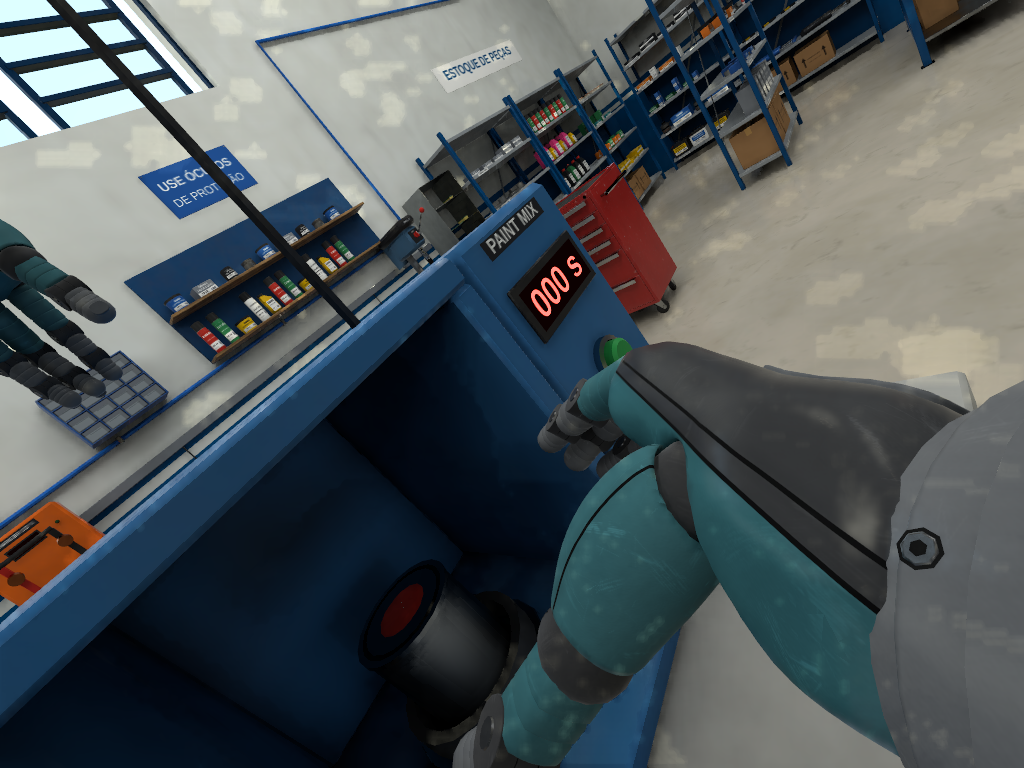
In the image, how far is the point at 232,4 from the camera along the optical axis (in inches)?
128.94

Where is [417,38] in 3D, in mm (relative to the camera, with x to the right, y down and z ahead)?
(-947, -3462, 4448)

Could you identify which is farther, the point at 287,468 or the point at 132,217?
the point at 132,217

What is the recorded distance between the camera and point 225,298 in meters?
2.805

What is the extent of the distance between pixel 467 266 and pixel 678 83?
7.273m

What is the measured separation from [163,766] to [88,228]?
3312 mm

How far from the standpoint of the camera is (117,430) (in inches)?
90.39

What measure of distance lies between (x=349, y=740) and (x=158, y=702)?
24.5 centimetres

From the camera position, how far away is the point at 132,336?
247.8 cm

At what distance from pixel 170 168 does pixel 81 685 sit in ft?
11.597

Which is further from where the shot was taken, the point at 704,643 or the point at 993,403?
the point at 704,643

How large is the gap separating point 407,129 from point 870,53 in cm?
498.4

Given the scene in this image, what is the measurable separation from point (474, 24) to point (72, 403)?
6.300 meters

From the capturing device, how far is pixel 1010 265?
1533mm

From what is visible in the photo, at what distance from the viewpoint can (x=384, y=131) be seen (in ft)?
12.883

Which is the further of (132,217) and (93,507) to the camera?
(132,217)

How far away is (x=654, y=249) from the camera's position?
2.999 metres

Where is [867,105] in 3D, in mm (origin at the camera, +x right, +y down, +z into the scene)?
(2887, -2262, 3604)

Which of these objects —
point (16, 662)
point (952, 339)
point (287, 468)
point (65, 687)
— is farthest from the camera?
point (952, 339)

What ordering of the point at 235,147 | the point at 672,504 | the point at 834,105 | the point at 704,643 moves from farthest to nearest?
the point at 834,105 → the point at 235,147 → the point at 704,643 → the point at 672,504

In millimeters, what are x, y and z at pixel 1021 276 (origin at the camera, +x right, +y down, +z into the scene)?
(1690, -356, 1472)

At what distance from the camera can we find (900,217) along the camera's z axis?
7.053 feet

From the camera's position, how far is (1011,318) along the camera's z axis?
138.0 cm
